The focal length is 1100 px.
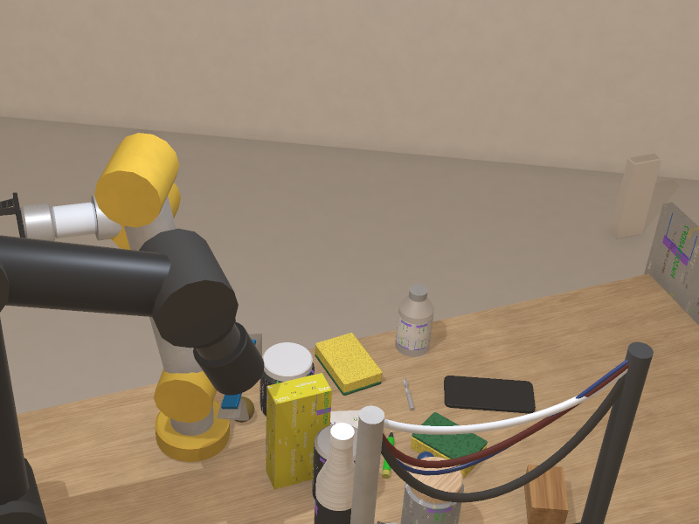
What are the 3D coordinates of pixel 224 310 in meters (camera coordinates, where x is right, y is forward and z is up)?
(-0.143, 1.258, -0.055)

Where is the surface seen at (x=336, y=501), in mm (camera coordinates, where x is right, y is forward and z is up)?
(-16, 1421, -309)

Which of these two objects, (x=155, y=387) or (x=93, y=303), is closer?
(x=93, y=303)

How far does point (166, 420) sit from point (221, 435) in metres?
0.09

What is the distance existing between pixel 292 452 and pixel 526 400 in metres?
0.42

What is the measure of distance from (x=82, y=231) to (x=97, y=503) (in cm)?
38.7

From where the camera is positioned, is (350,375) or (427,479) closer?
(427,479)

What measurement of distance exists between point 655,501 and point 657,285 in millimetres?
535

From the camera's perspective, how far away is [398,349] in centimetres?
185.5

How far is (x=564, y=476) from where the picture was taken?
5.246 ft

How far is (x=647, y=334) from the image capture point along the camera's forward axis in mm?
1928

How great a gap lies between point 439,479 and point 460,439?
6.80 inches

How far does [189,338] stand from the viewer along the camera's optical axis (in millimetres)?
1261

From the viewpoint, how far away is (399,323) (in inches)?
71.88

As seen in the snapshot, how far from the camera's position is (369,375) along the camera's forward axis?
5.798ft

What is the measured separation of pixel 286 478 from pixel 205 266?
47.2 centimetres

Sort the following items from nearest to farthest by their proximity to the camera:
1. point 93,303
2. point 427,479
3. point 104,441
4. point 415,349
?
point 93,303
point 427,479
point 104,441
point 415,349

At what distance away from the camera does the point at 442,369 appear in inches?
71.94

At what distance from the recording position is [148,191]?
1.36 m

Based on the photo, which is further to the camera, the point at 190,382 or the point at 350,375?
the point at 350,375

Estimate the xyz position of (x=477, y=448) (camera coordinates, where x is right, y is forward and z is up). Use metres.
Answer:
(0.191, 1.645, -0.278)

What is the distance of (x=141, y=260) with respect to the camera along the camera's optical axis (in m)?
1.23

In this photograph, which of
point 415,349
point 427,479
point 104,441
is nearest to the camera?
point 427,479
